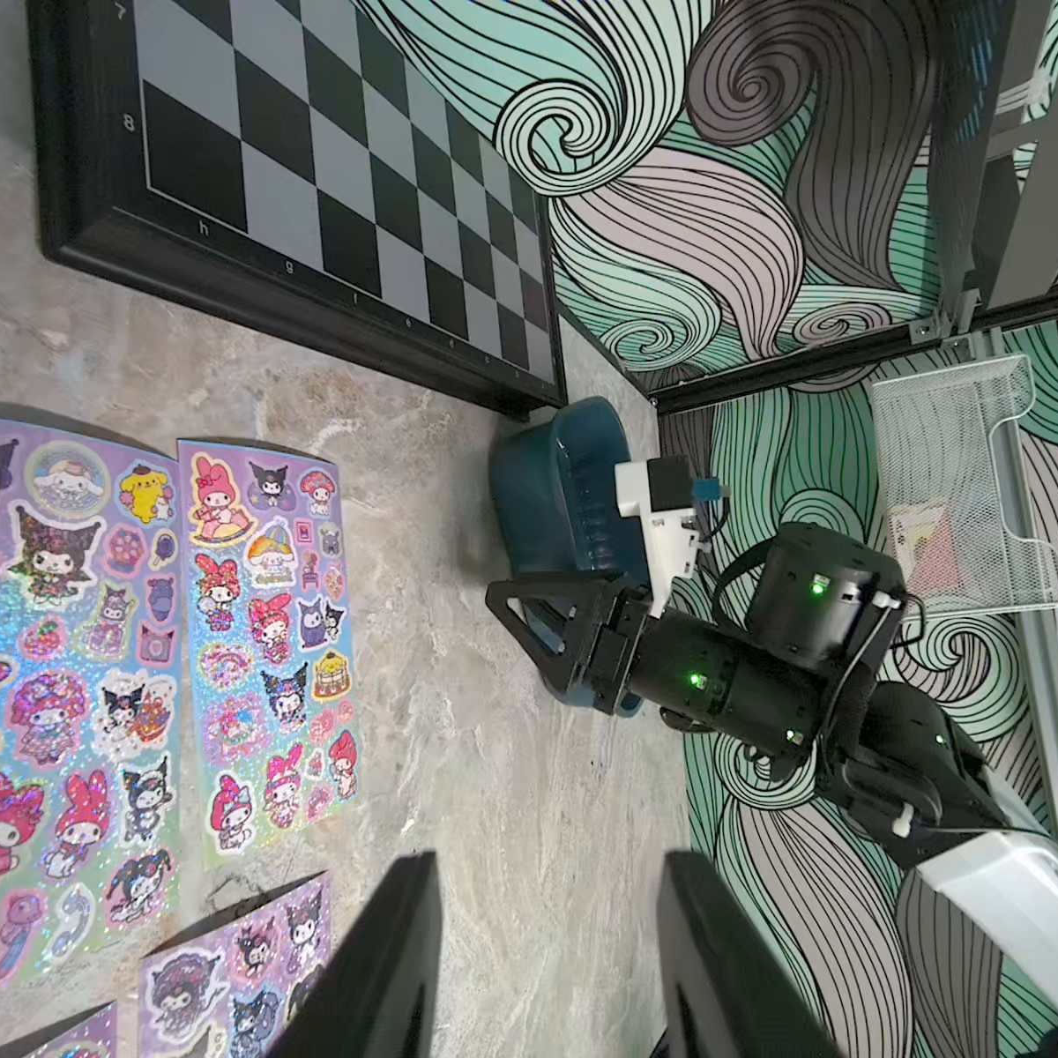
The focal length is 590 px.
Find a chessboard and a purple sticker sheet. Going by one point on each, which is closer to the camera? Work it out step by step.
Chessboard: pixel (265, 178), depth ~ 26.8 cm
Purple sticker sheet: pixel (18, 853), depth ~ 19.4 cm
Comparison: 19.4 < 26.8
Closer to the camera: purple sticker sheet
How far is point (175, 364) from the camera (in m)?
0.263
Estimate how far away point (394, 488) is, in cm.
37.3
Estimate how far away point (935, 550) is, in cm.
69.8
